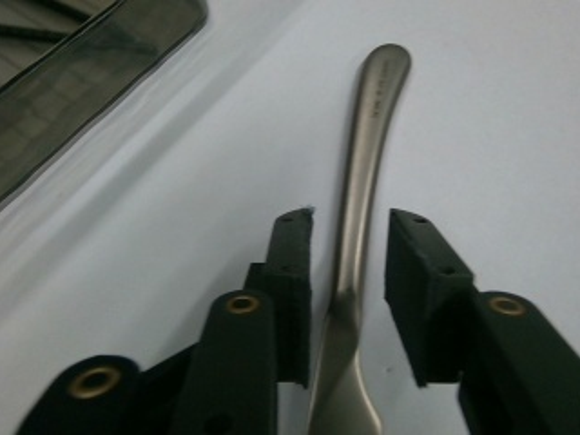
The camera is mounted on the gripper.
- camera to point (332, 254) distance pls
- 5.2 inches from the camera.
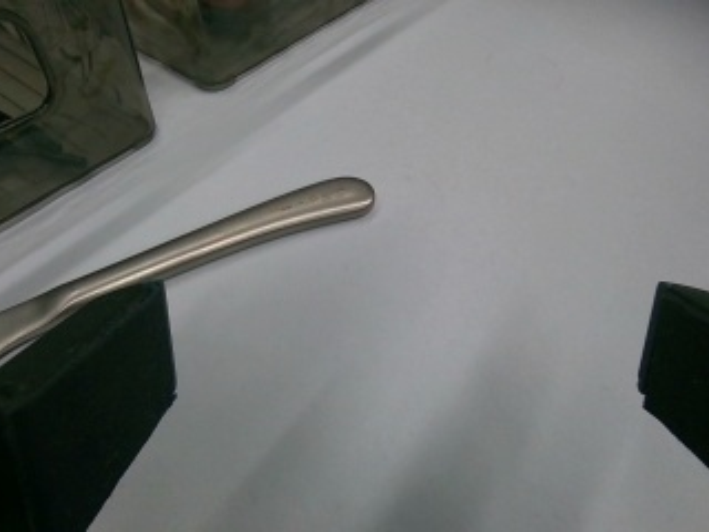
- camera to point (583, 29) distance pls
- 11.1 inches from the camera.
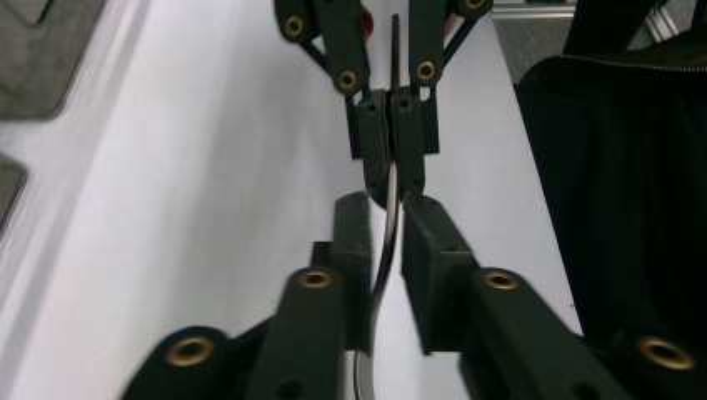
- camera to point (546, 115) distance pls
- 11.7 inches from the camera.
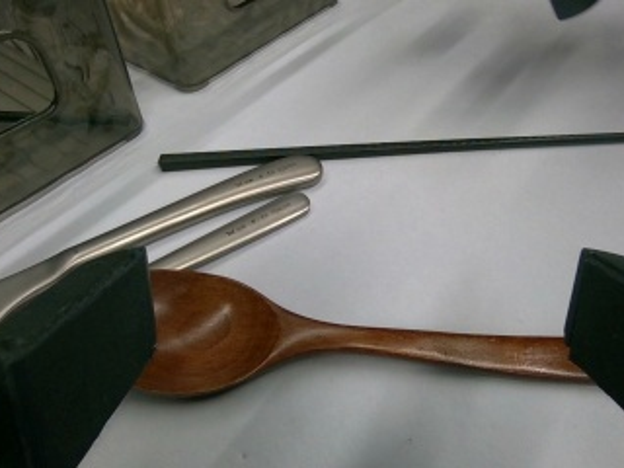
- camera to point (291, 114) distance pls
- 8.8 inches from the camera.
